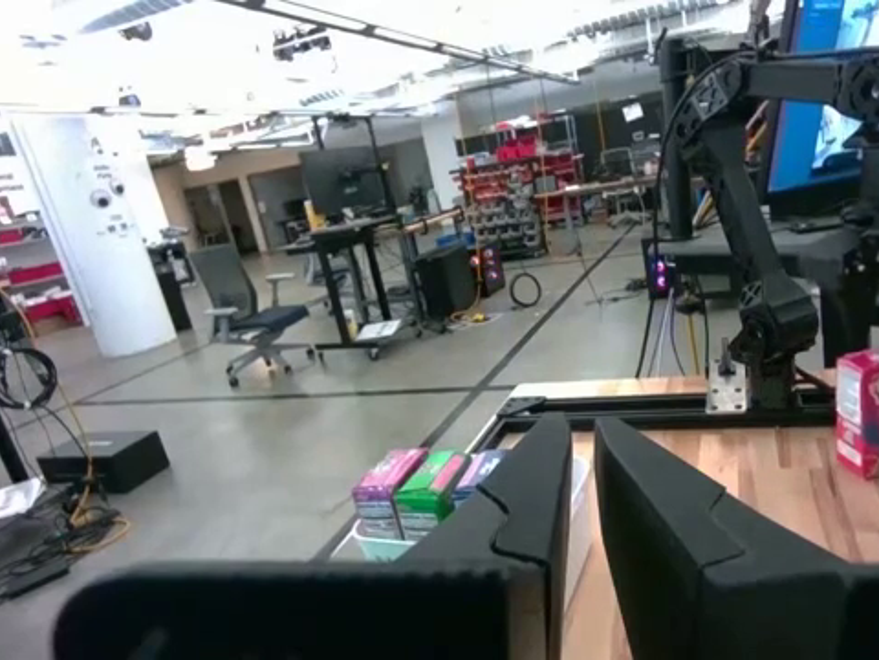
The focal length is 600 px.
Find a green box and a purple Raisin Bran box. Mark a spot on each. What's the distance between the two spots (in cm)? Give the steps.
Green box: at (422, 497), depth ≈ 47.6 cm
Purple Raisin Bran box: at (385, 477), depth ≈ 49.7 cm
Difference across the image ≈ 3.6 cm
Depth difference = 49.7 - 47.6 = 2.1 cm
Distance = sqrt(difference across the image^2 + depth difference^2) = sqrt(3.6^2 + 2.1^2) = 4.2 cm
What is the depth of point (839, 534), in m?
0.495
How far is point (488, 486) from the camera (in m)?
0.077
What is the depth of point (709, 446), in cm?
65.8
